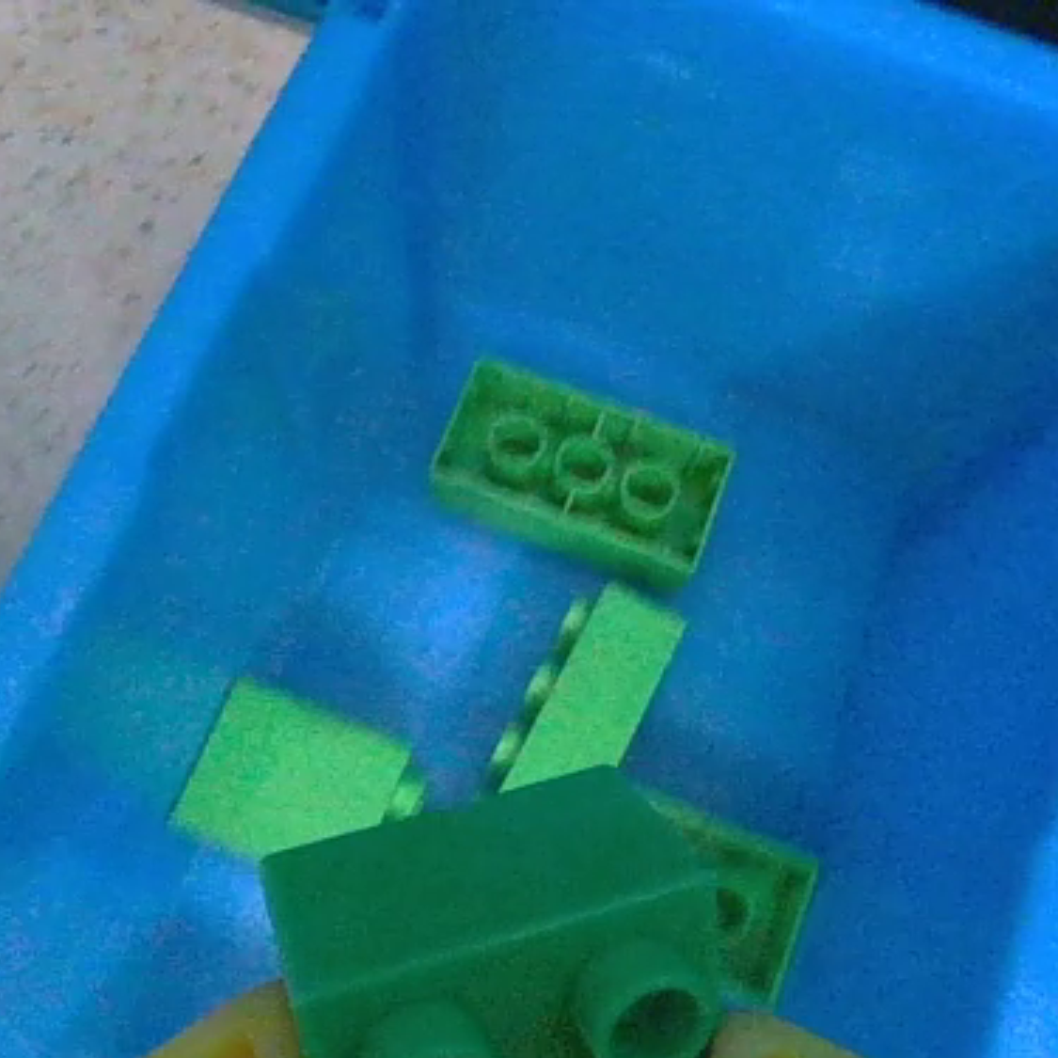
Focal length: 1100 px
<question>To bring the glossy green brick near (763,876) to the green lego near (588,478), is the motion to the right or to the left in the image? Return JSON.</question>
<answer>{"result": "left"}</answer>
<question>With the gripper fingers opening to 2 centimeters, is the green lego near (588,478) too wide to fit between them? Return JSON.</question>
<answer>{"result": true}</answer>
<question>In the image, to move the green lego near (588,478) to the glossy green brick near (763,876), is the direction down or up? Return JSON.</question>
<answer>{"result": "down"}</answer>
